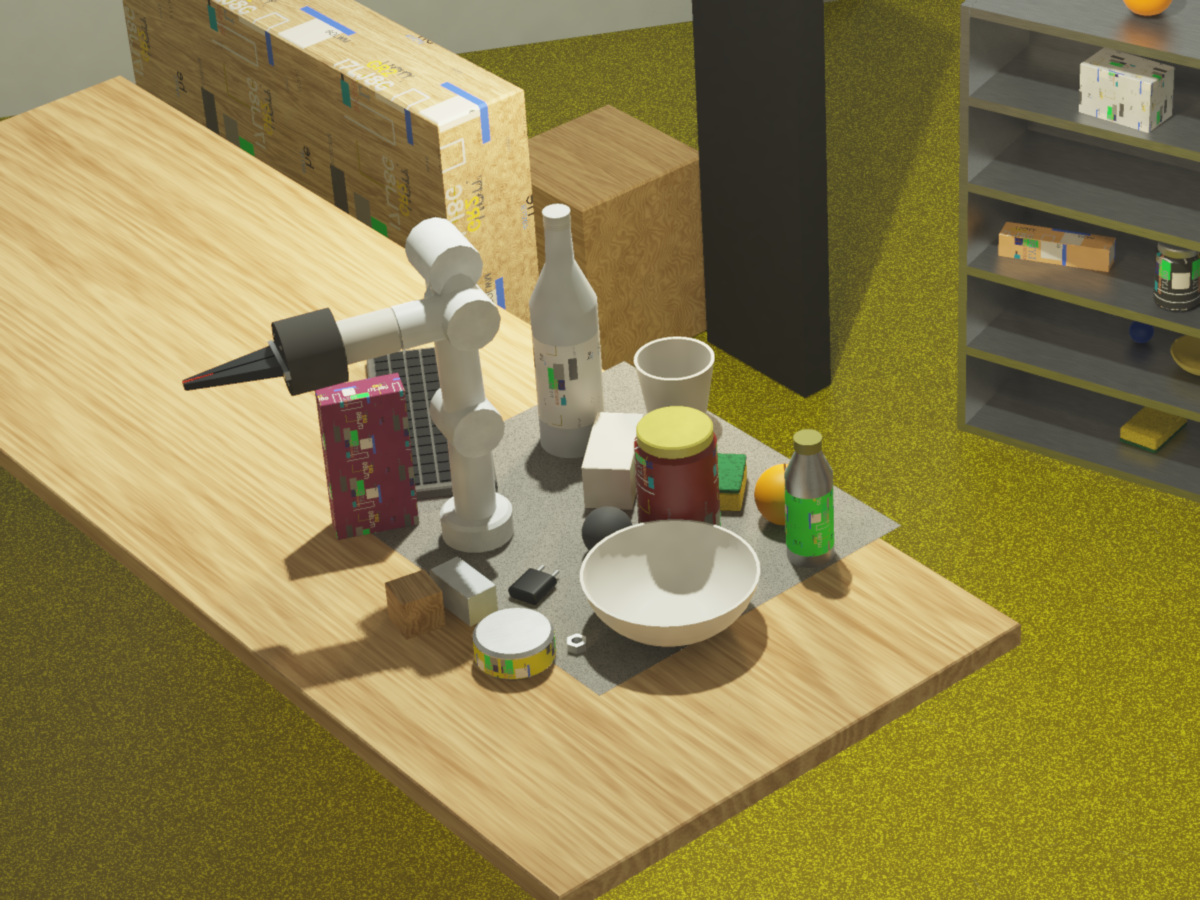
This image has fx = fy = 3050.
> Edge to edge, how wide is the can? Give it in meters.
0.08 m
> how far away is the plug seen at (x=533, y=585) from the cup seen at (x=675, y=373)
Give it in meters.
0.39 m
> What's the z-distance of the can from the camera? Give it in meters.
3.13 m
